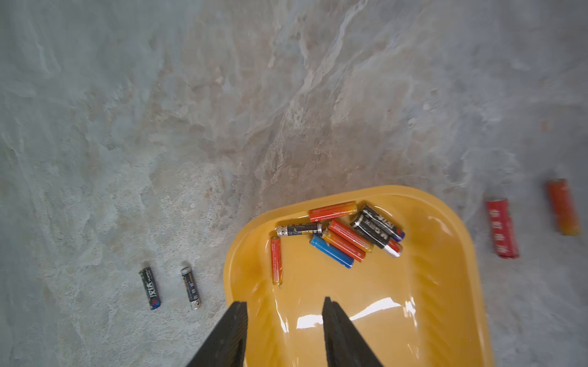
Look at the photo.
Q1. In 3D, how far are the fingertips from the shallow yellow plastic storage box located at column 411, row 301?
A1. 15.2 cm.

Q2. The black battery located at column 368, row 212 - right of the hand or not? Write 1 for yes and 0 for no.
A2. 1

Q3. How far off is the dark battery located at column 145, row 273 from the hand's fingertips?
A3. 20.3 cm.

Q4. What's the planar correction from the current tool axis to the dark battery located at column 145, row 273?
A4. Left by 15.3 cm, then down by 8.8 cm.

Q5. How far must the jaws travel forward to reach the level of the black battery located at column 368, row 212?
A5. 9.1 cm.

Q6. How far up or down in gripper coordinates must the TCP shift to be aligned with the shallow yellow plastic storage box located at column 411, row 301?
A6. Down by 8.1 cm.

